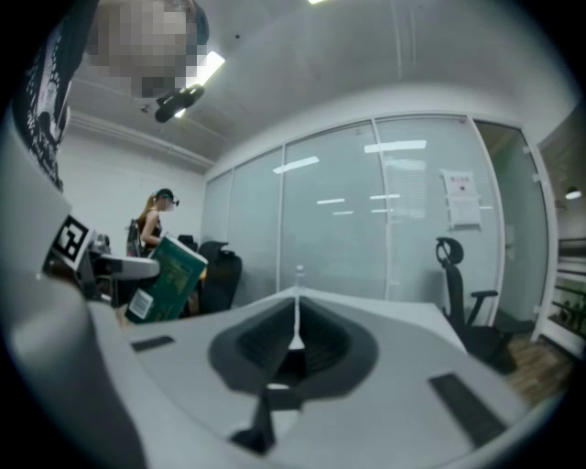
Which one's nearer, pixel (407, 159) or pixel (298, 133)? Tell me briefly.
Pixel (407, 159).
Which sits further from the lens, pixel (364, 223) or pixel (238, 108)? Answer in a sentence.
It's pixel (238, 108).
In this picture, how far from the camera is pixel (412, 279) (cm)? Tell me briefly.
Estimated at 86.3 cm.
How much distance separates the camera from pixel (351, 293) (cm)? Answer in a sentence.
The camera is 111.2 cm from pixel (351, 293).
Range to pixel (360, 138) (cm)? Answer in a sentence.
I'd say 117.0 cm.
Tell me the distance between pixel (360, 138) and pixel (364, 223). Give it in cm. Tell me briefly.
About 88.6 cm.
